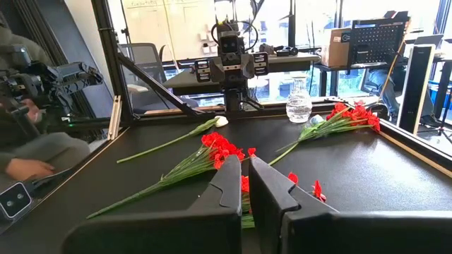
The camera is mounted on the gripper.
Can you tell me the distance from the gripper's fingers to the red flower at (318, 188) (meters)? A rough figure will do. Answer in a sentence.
The distance separating the red flower at (318, 188) from the fingertips is 0.27 m.
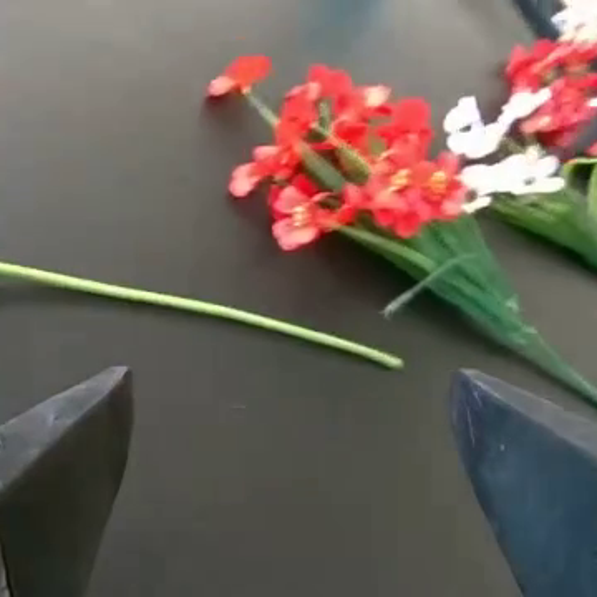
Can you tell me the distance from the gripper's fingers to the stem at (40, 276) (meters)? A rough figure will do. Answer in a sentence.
The distance separating the stem at (40, 276) from the fingertips is 0.14 m.
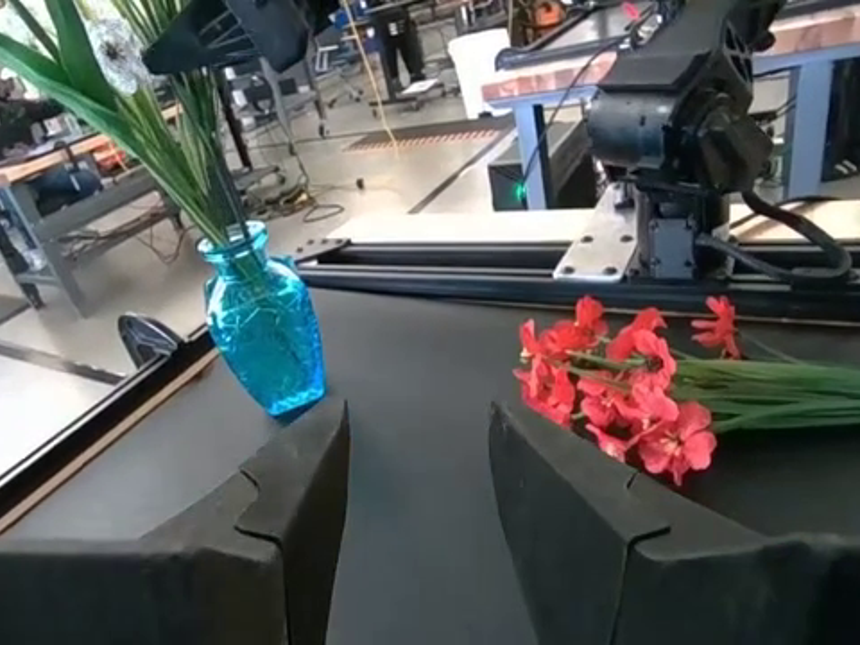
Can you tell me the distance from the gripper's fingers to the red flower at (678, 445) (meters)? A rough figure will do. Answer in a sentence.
The distance separating the red flower at (678, 445) from the fingertips is 0.19 m.
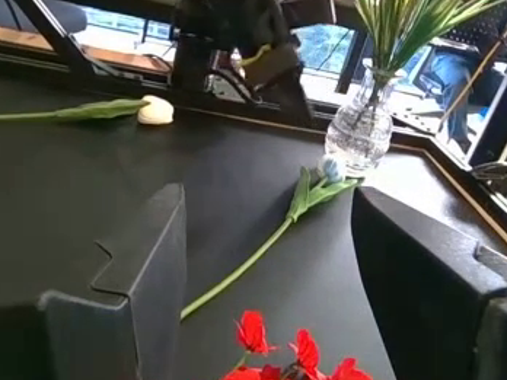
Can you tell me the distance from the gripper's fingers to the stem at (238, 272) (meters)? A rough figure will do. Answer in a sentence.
The distance separating the stem at (238, 272) from the fingertips is 0.27 m.
